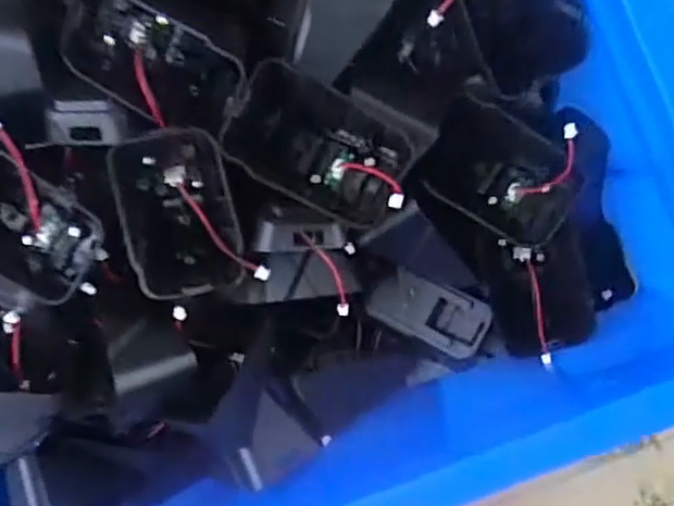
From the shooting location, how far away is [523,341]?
34.4 centimetres

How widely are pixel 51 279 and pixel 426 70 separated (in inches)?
7.62

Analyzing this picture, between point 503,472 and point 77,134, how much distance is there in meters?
0.228

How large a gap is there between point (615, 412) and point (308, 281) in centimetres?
13.8

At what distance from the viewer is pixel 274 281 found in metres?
0.307

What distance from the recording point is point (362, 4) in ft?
0.929

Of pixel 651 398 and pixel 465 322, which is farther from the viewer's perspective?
pixel 465 322

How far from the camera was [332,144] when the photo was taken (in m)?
0.291

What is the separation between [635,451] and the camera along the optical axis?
2.889 feet

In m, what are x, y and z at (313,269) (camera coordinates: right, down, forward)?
(-0.011, 0.007, 0.315)

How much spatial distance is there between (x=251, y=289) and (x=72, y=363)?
96mm

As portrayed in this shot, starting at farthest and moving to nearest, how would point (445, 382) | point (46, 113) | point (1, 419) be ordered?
1. point (445, 382)
2. point (1, 419)
3. point (46, 113)

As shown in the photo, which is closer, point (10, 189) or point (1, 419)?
point (10, 189)

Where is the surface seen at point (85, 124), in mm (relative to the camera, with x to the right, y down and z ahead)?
(-104, -53, 282)

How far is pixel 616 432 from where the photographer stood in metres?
0.291

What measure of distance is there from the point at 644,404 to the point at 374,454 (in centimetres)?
12.1

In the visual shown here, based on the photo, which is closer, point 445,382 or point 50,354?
point 50,354

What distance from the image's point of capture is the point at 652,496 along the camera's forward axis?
886 mm

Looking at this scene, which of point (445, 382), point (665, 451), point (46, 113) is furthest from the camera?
point (665, 451)

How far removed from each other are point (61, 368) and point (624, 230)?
28.3 cm

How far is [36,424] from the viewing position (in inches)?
12.78

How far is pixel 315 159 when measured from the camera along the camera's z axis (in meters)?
0.292

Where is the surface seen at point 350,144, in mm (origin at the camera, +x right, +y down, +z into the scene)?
(5, -45, 291)
